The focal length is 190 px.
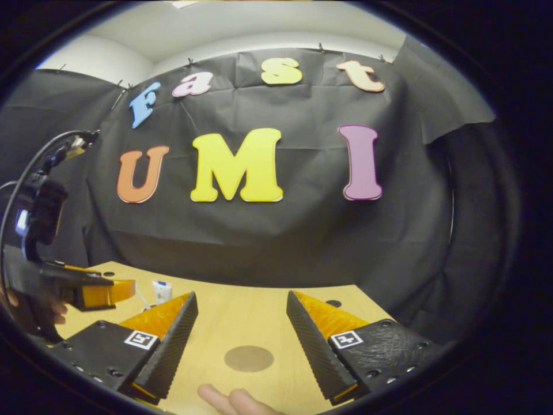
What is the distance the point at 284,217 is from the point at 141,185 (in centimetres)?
64.3

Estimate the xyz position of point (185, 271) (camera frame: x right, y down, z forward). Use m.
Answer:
(-0.346, 0.285, 0.617)

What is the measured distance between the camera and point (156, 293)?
10.13 inches

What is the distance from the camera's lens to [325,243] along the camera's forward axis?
0.588 meters

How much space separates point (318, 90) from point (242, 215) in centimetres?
69.1

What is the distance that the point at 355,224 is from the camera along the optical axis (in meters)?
0.570

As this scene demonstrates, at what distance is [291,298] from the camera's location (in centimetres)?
13.0

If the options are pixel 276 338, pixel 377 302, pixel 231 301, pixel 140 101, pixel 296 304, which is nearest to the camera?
pixel 296 304

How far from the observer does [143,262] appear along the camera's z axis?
62.4 centimetres

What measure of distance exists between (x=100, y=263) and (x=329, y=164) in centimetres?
128.4

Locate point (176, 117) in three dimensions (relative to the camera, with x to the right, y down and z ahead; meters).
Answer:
(-0.454, -0.502, 0.688)

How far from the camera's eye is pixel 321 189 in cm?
58.5

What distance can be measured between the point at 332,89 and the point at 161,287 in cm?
97.7

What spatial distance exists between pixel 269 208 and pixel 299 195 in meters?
0.112

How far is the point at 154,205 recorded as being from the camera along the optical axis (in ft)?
2.109

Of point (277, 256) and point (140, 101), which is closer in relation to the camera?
point (277, 256)

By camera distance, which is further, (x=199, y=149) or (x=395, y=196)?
(x=199, y=149)

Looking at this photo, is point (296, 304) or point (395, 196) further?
point (395, 196)

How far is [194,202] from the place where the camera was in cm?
64.0

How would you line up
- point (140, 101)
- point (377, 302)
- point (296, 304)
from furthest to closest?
point (140, 101) > point (377, 302) > point (296, 304)

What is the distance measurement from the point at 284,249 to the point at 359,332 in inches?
21.49

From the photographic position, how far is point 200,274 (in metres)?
0.618

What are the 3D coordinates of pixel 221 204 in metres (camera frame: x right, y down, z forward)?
(-0.195, -0.013, 0.635)
